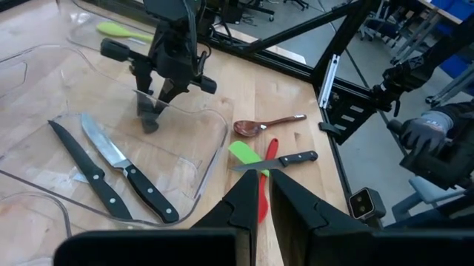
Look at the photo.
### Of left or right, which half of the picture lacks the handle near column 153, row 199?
Right.

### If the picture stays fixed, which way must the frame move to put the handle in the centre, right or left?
Left.

